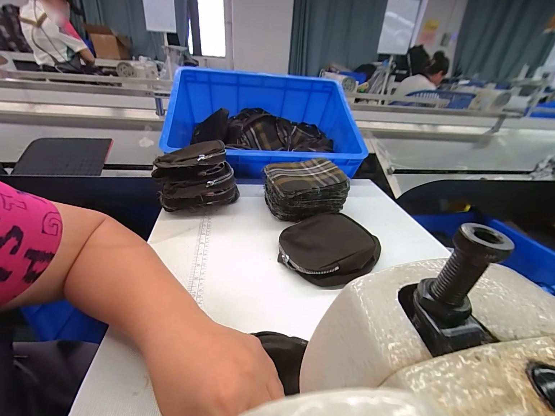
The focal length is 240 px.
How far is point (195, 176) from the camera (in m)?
0.444
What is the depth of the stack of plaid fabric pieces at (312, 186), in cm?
50.8
